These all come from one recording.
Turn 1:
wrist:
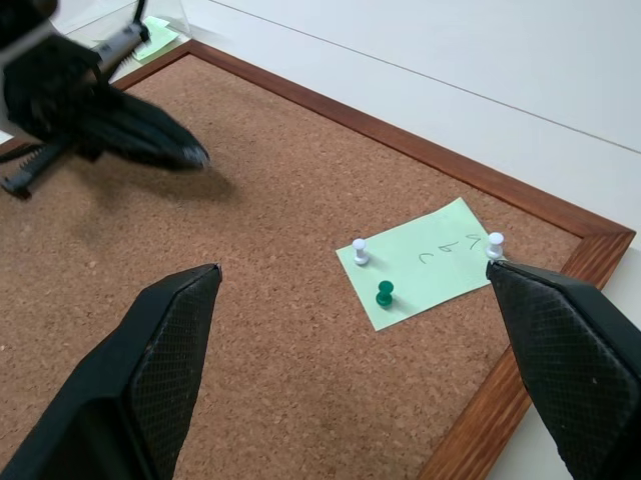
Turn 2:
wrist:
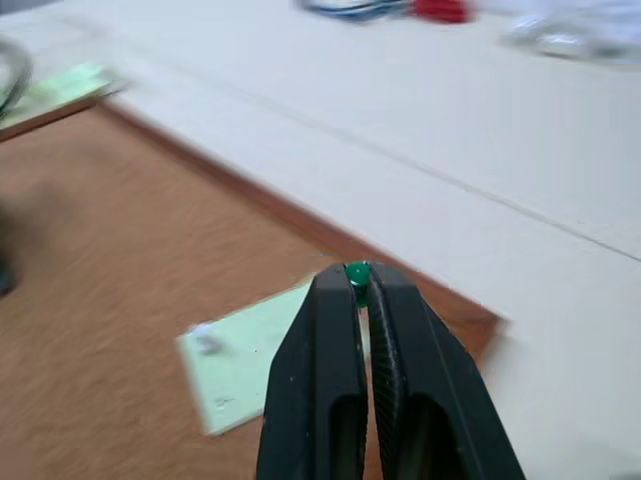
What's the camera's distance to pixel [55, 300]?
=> About 196 mm.
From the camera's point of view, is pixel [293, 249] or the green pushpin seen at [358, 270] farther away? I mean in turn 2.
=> Pixel [293, 249] is farther.
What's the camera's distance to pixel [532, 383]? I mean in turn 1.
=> About 84 mm from the camera.
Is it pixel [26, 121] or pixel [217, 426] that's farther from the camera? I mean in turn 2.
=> Pixel [26, 121] is farther.
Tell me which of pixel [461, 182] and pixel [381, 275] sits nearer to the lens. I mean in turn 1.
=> Pixel [381, 275], I think.
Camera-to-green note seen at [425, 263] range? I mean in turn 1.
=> It's 201 mm away.
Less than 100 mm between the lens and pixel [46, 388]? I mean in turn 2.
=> No.
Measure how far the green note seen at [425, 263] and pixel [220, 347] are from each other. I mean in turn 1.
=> Close to 109 mm.
